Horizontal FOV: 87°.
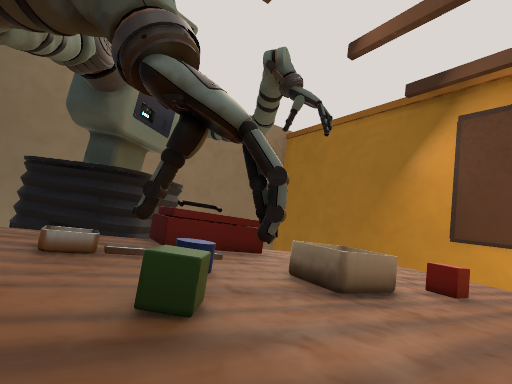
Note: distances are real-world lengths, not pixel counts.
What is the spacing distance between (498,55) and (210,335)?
14.469 ft

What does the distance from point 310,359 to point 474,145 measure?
4402 mm

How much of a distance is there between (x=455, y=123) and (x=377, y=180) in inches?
52.31

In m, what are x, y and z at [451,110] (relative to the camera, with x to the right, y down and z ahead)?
(2.749, -1.146, 3.806)

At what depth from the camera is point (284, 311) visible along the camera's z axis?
22.3cm

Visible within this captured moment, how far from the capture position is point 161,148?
907 millimetres

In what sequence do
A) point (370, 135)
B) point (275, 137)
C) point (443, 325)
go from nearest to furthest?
1. point (443, 325)
2. point (370, 135)
3. point (275, 137)

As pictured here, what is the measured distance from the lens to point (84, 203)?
0.67 m

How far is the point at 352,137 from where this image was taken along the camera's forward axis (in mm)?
5199

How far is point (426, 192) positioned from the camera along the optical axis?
3.89 meters

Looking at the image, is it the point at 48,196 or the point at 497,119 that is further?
the point at 497,119

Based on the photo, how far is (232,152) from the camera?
20.071 ft

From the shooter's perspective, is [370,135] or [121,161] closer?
[121,161]

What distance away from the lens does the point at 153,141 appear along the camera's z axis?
2.819 ft

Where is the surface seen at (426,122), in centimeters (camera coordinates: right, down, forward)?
(256.3, -104.5, 406.8)

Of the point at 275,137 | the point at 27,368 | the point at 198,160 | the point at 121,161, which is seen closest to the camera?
the point at 27,368

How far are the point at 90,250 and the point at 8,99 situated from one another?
17.638 feet

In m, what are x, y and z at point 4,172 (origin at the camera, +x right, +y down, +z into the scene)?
(-3.773, -0.293, 4.061)

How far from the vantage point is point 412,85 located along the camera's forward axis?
3935 millimetres

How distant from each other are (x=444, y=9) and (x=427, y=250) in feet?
9.37

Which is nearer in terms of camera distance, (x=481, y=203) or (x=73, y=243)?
(x=73, y=243)

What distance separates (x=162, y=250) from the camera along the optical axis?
7.45 inches

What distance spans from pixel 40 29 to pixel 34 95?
17.501 ft
